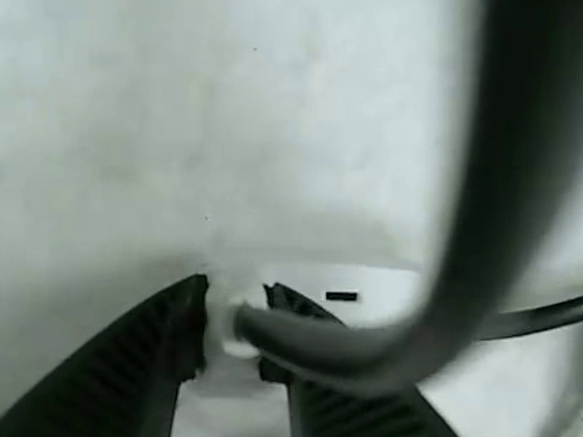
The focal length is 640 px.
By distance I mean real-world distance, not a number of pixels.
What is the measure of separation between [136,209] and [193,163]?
17 millimetres

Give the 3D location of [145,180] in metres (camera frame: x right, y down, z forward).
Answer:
(-0.034, -0.009, 0.149)

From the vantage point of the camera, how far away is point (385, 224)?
0.500 feet

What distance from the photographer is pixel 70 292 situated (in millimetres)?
144

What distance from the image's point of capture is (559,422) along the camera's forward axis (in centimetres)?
14.7

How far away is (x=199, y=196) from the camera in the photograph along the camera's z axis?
0.490 feet

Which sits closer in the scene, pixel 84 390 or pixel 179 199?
pixel 84 390

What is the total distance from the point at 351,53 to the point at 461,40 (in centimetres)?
2.7

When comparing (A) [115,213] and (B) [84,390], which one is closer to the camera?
(B) [84,390]

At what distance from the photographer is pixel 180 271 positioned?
5.79 inches

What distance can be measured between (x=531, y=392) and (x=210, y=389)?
7.1 centimetres

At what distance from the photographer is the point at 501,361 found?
0.149 m

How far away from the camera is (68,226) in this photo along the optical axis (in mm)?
146

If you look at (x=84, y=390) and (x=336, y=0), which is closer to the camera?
(x=84, y=390)

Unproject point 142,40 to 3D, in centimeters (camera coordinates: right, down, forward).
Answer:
(-3.6, -4.3, 15.3)

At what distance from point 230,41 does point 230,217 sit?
43 mm

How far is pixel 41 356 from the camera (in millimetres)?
143

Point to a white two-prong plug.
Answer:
[240,322]
